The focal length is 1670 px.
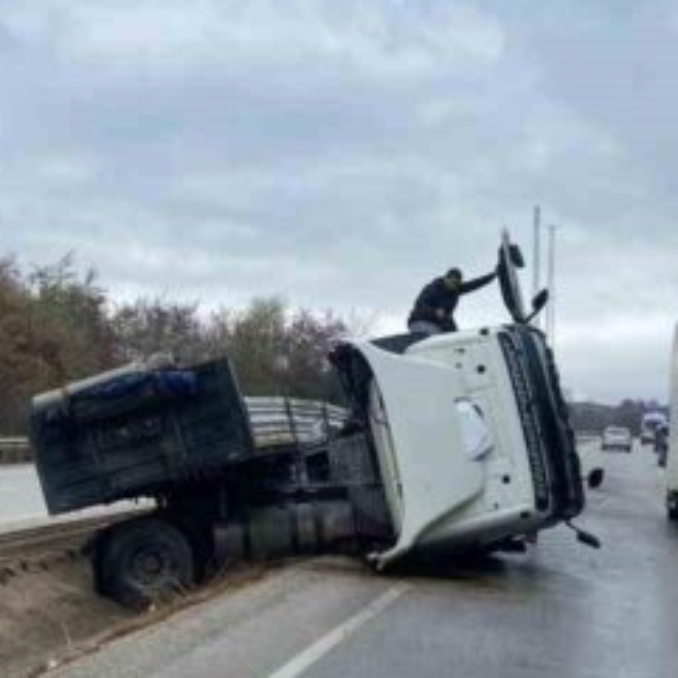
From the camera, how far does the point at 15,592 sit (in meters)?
16.4

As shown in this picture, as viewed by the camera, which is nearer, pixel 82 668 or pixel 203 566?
pixel 82 668

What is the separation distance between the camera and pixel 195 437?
16597mm

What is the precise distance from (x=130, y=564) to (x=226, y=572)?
1048mm

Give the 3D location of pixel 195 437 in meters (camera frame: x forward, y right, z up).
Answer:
(16.60, -1.43, -0.99)

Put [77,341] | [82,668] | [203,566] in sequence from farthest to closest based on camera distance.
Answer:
[77,341] → [203,566] → [82,668]

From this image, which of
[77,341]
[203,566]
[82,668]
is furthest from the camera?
[77,341]

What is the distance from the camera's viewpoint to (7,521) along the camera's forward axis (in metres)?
23.8

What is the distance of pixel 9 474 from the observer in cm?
4409

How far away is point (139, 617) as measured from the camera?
16.3m

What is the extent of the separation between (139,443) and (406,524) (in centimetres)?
280

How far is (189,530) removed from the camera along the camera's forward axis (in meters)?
17.6

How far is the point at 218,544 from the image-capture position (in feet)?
57.4

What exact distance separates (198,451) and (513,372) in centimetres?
332

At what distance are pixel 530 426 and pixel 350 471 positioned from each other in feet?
6.39

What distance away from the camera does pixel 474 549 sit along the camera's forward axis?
19.0 meters

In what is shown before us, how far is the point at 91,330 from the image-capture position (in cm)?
7571

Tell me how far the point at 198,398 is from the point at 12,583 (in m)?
2.63

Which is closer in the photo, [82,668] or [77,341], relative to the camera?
[82,668]

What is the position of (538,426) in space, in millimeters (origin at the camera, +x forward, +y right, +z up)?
(17152, 2038, -898)

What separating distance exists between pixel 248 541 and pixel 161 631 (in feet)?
16.6

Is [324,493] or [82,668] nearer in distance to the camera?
[82,668]

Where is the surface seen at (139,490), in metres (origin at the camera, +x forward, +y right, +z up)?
(16.83, -2.02, -1.54)
